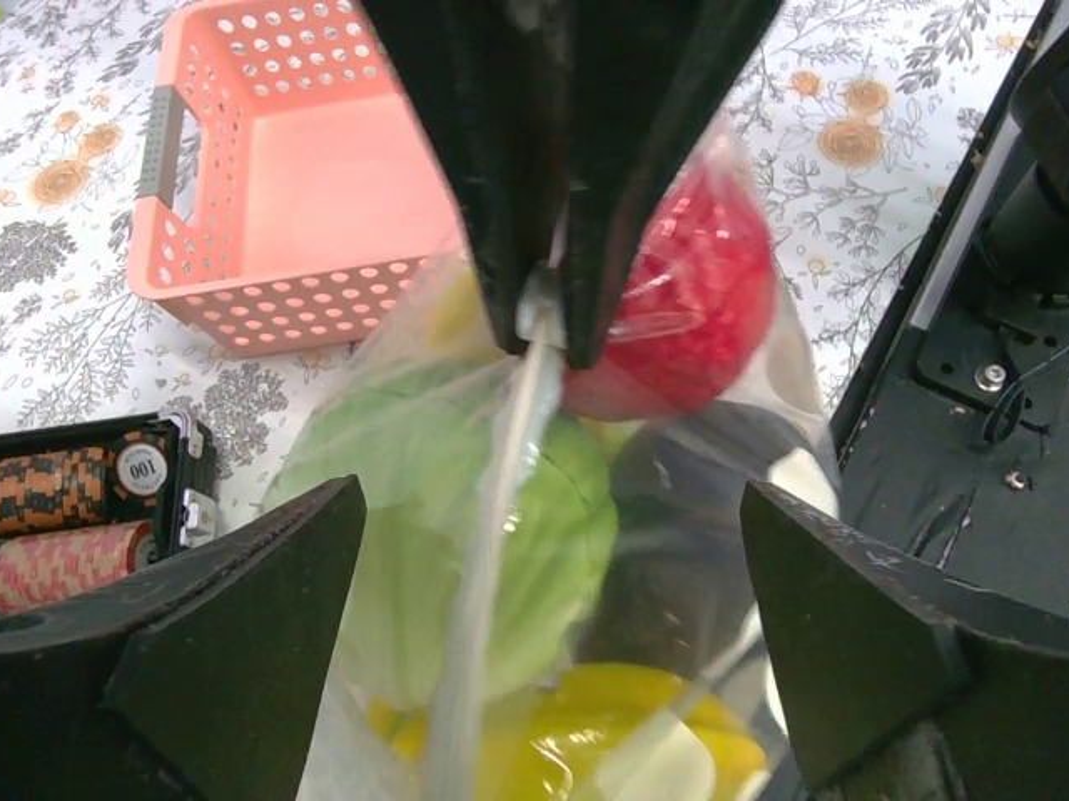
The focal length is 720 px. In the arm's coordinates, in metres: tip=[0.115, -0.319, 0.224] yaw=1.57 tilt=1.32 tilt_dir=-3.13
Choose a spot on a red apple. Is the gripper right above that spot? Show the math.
Red apple: pixel (695, 309)
Where the gripper would land: (549, 498)
Offset right in the image ≈ 0.032 m
Offset up in the image ≈ 0.040 m
Image right, in the arm's axes = (cos(yaw), sin(yaw)) = (cos(1.57), sin(1.57)) = (0.001, 1.000)
Image up, in the arm's axes = (-sin(yaw), cos(yaw)) = (-1.000, 0.001)
Move = offset right · image right + offset up · image up = 0.032 · (0.001, 1.000) + 0.040 · (-1.000, 0.001) = (-0.040, 0.032) m
New position = tip + move = (0.115, -0.319) + (-0.040, 0.032) = (0.075, -0.287) m
Distance to move = √((-0.040)² + 0.032²) = 0.051 m
Lined up (within 0.02 m)? 0.051 ≥ 0.02, so no
